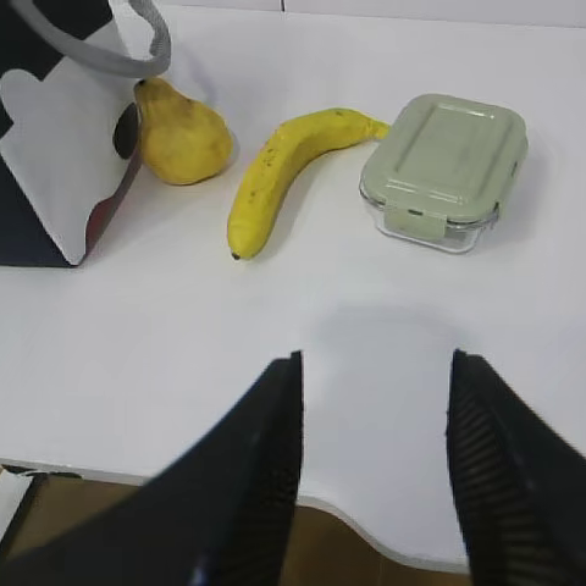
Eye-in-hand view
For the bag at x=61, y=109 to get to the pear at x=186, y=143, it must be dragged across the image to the right.
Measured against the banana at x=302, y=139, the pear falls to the left in the image.
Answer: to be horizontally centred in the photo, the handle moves right.
